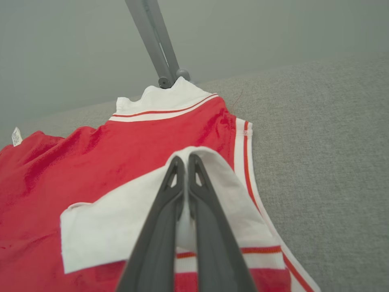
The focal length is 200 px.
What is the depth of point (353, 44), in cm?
46.7
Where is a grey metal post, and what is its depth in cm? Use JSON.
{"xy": [157, 44], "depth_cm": 51.3}
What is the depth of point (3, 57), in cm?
57.0
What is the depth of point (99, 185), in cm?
21.4
